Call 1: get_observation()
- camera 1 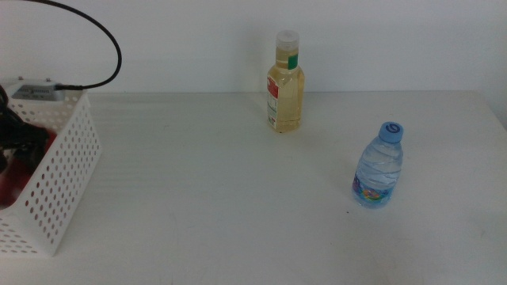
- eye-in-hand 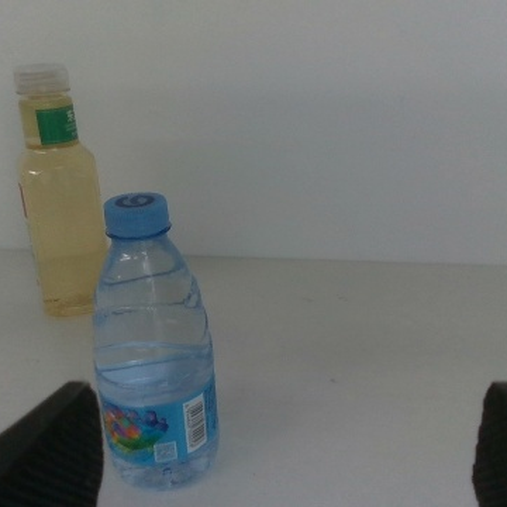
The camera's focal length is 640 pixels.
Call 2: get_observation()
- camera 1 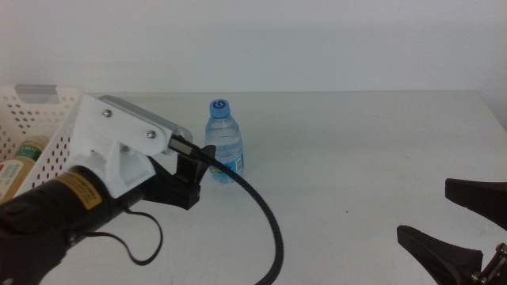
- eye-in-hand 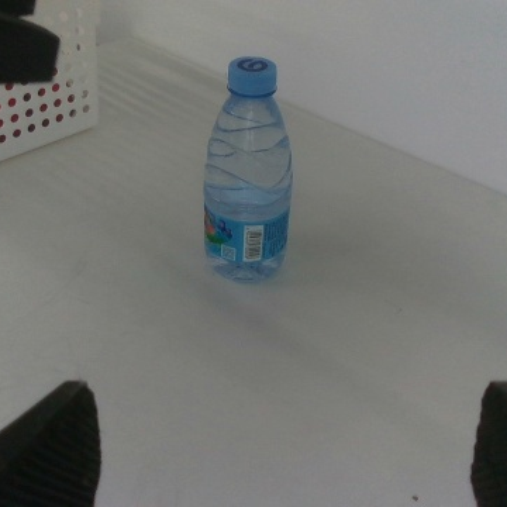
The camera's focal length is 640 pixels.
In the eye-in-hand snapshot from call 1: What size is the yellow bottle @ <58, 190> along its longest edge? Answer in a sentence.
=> I make the yellow bottle @ <58, 190> about 20.9 cm.
